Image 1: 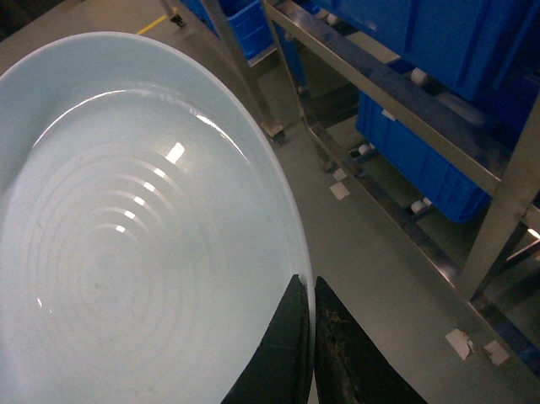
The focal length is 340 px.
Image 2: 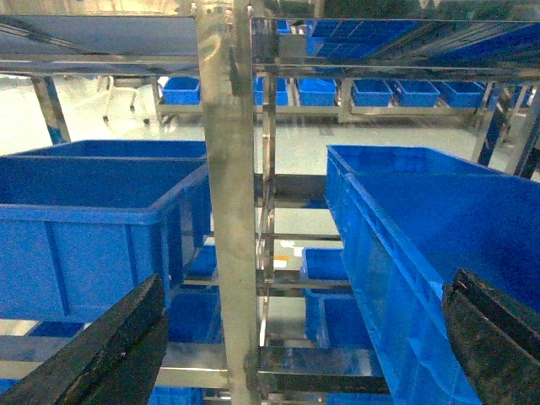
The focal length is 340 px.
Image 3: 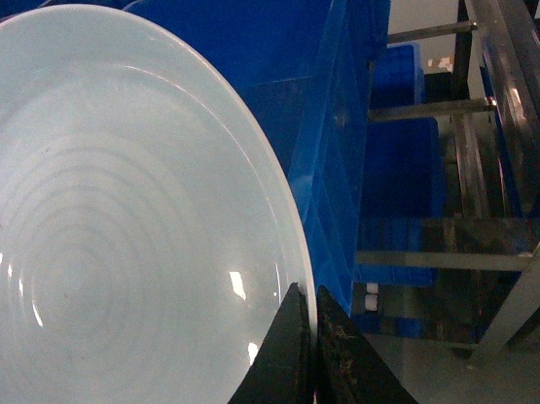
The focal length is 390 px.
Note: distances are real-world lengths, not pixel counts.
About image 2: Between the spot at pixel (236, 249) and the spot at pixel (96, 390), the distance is 243 millimeters.
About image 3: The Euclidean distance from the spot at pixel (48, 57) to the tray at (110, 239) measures 64 millimeters.
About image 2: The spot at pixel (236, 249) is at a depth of 315 millimeters.
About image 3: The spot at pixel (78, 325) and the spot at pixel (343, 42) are 320 millimeters apart.
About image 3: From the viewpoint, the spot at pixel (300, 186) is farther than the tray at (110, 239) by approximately 100 millimeters.
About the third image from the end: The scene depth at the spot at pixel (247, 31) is 1059 millimeters.
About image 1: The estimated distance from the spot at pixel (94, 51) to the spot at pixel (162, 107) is 31 millimeters.
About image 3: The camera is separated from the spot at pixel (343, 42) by 355 millimeters.
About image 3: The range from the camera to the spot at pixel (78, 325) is 133 millimeters.
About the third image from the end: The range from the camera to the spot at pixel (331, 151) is 995 millimeters.
